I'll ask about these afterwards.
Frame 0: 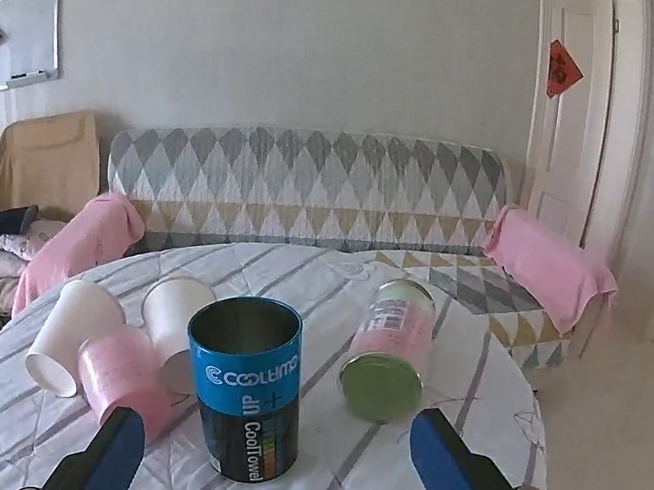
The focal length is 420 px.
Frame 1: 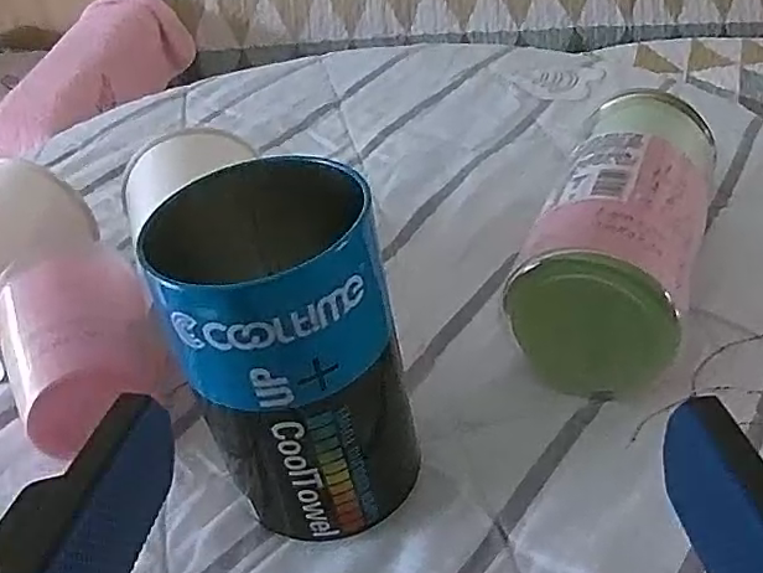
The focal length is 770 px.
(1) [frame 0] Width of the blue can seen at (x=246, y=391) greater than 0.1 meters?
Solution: nope
